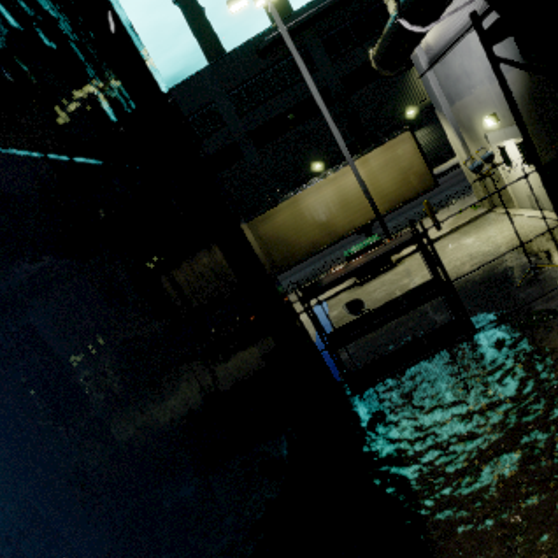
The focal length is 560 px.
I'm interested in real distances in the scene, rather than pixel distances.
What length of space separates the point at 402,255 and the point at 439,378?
35.5 ft

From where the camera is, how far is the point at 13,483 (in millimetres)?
2513

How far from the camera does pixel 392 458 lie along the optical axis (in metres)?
7.52

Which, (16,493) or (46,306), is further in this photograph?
(46,306)

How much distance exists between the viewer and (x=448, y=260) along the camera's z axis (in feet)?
52.7

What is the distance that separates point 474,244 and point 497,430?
10227mm

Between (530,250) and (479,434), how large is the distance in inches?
288

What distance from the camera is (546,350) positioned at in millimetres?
8053

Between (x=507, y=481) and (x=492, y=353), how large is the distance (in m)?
3.43

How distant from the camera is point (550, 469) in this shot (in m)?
5.61

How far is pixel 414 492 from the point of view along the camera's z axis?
21.4 ft

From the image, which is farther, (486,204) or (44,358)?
(486,204)

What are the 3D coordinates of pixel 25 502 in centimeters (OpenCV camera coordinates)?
(-114, 102, 251)

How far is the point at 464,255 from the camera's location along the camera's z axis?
15687 mm

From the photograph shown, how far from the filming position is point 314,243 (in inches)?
967

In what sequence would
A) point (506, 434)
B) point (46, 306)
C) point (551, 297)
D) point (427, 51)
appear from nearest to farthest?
point (46, 306) < point (506, 434) < point (551, 297) < point (427, 51)

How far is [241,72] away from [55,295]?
142ft

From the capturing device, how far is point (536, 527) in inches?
196

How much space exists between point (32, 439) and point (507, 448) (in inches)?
214

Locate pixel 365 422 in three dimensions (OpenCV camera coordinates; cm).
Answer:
(146, 240, 905)

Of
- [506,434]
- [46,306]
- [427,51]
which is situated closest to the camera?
[46,306]

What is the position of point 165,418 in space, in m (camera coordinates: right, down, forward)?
(-0.86, 1.09, 4.27)
